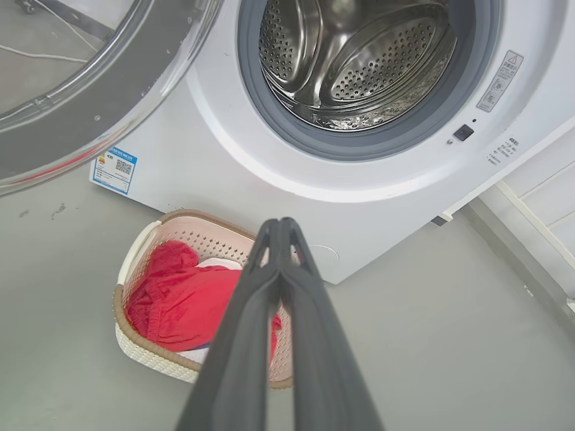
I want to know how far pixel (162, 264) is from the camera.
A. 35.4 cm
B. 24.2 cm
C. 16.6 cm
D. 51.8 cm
D.
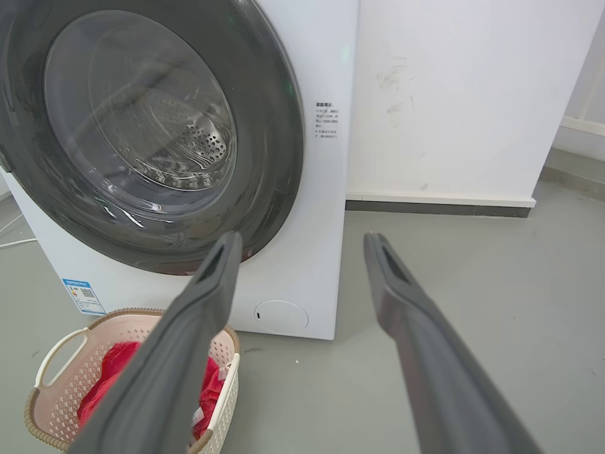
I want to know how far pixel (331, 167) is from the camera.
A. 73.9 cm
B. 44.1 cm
B.
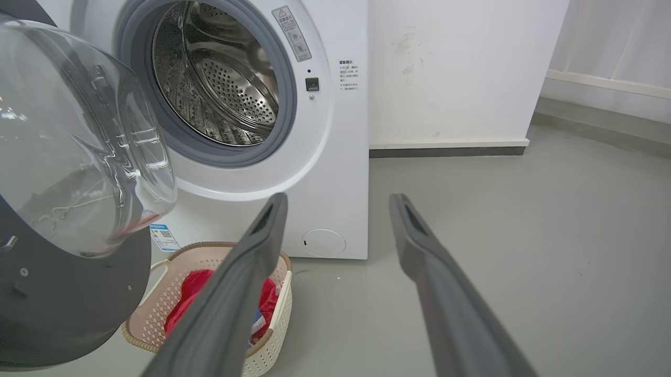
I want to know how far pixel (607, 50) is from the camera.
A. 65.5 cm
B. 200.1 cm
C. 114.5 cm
C.
